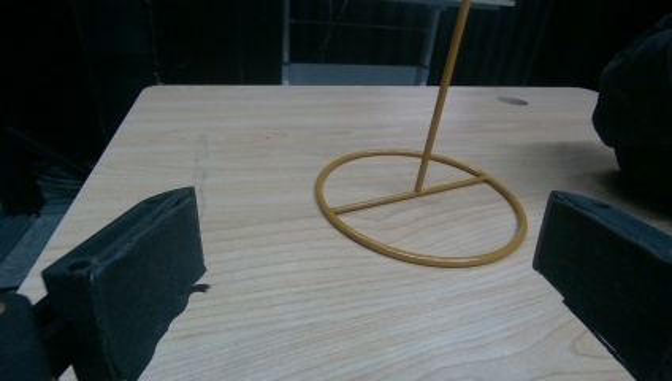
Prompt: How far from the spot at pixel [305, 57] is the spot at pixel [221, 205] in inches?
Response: 67.9in

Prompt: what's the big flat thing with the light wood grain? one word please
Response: table

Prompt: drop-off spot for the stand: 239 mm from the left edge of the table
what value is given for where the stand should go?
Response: it's given as 239 mm from the left edge of the table.

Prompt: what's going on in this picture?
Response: a yellowish-brown stand with a round ring base sits on a light wood-grain table, with two dark gripper fingers in the foreground and a dark object at the right edge.

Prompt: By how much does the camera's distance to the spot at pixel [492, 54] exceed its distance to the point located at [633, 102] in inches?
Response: 82.3in

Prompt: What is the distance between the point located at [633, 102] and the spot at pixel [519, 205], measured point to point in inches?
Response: 4.3in

